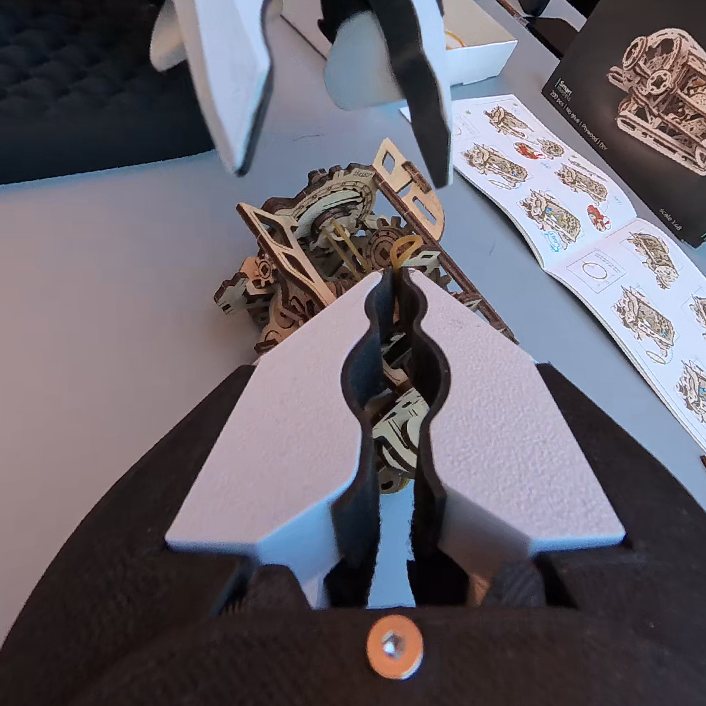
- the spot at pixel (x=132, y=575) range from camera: 6.6 centimeters
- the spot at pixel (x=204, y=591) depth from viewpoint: 6.4 centimeters
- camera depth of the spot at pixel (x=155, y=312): 19.6 centimeters
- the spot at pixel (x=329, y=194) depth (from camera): 16.1 centimeters
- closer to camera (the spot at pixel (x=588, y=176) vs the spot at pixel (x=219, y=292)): The spot at pixel (x=219, y=292)
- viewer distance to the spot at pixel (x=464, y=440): 7.9 centimeters
